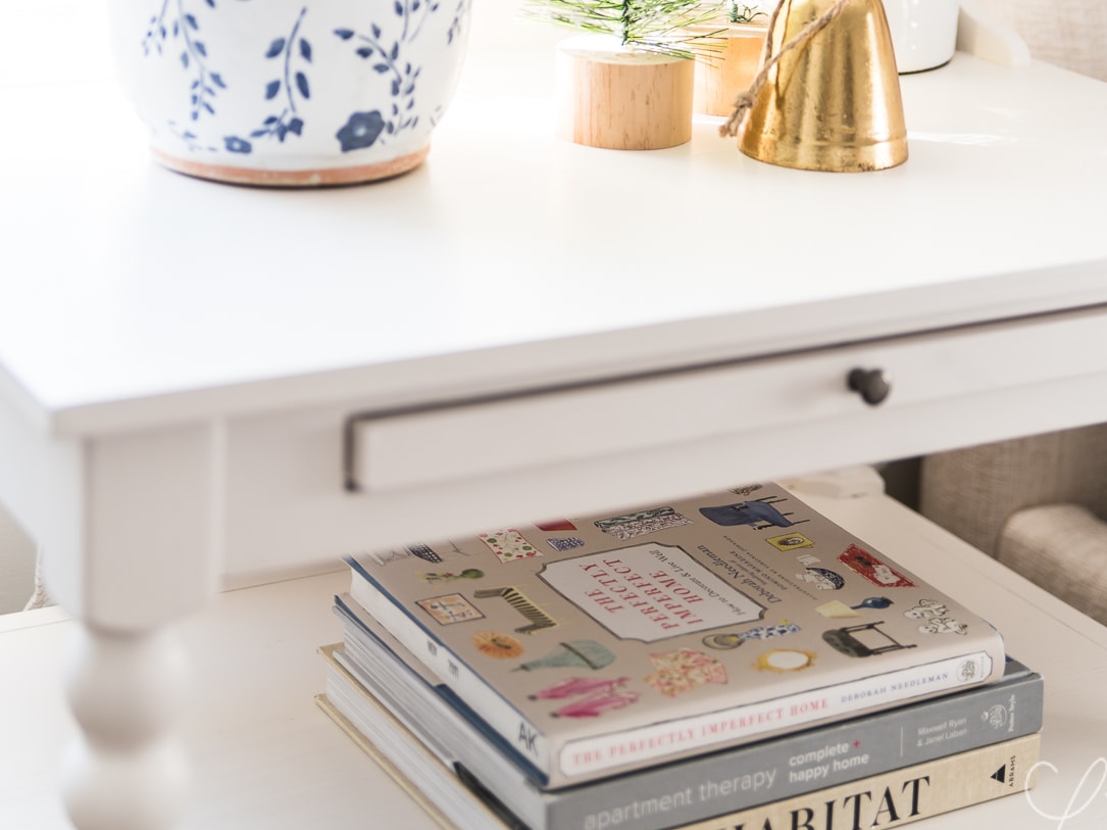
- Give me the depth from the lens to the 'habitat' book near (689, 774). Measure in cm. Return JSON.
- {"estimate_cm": 126.9}
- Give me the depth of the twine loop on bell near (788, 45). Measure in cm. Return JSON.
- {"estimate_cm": 131.7}
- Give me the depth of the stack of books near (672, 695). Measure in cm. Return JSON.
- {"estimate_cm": 128.4}
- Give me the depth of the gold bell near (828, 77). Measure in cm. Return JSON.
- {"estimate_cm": 131.2}
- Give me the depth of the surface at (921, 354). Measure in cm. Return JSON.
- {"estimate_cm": 118.8}
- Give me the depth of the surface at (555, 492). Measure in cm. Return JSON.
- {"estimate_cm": 113.3}
